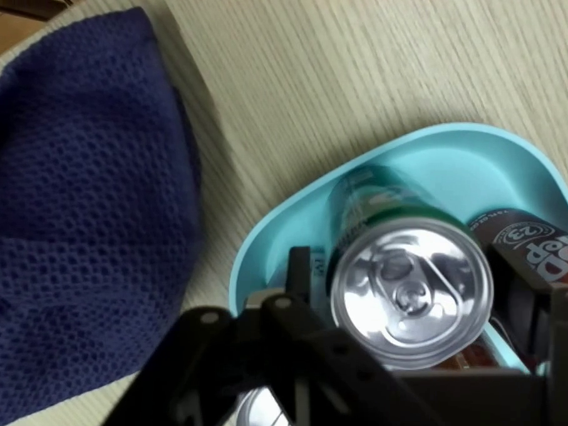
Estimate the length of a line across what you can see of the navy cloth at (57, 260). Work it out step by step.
Physical span ~ 15.2 cm
Opposite edges: (8, 63), (90, 391)
Apparent span = sqrt((90 - 8)**2 + (391 - 63)**2) = 338 px
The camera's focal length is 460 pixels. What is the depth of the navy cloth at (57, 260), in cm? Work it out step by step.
Depth = focal length * physical span / apparent span = 460 * 15.2 / 338 = 20.7 cm
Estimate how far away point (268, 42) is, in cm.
23.8
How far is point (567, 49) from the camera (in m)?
0.240
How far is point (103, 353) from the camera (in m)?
0.220
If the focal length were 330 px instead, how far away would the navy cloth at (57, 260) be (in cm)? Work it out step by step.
Depth = focal length * physical span / apparent span = 330 * 15.2 / 338 = 14.8 cm
